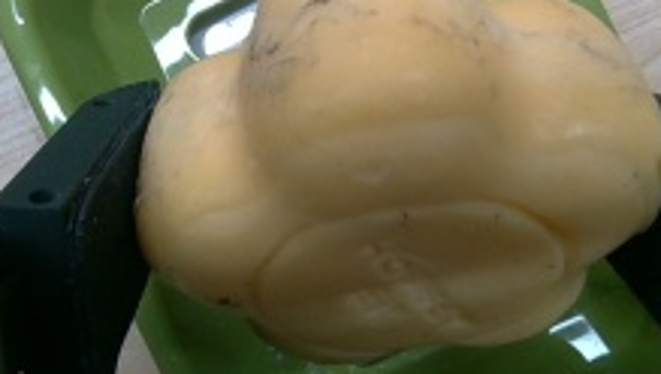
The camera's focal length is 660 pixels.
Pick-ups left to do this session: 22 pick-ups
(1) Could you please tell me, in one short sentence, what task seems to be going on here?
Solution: A gripper seems to be picking up or placing a lumpy yellow-orange object at a green tray.
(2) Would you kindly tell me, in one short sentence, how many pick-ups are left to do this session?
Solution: There are 22 pick-ups left to do this session.
(3) What depth would a depth sensor at the camera report for the surface at (x=656, y=58)? A rough figure will do.
Solution: That's 5 inches.
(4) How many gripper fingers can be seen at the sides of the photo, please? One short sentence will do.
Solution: Two gripper fingers can be seen.
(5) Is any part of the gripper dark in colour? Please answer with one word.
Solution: Yes
(6) Estimate how far the surface at (x=656, y=58) lies from the orange lumpy soap bar at pixel (x=396, y=170) in the physical scene. A rough figure will do.
Solution: The distance is about 4 inches.
(7) How far back from the lens is the surface at (x=303, y=251)? A rough figure will do.
Solution: It's 3 inches away.
(8) How far from the camera would you say the surface at (x=614, y=173) is? A rough figure will do.
Solution: It's about 3 inches away.
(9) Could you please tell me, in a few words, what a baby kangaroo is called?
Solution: A joey
